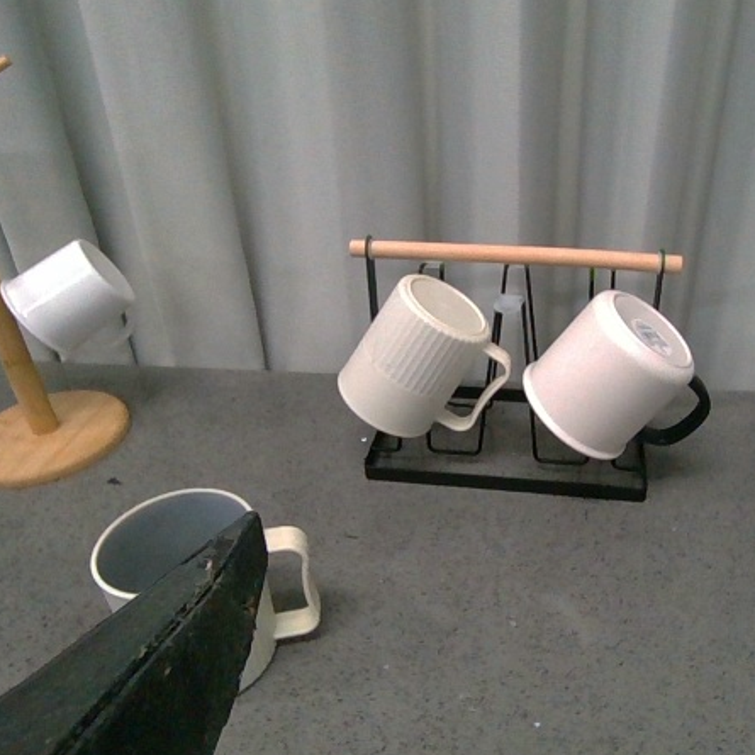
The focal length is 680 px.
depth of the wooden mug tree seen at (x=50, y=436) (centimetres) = 58.9
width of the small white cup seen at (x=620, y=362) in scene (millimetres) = 114
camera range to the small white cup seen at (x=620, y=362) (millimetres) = 439
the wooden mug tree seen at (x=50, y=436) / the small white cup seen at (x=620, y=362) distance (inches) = 19.5
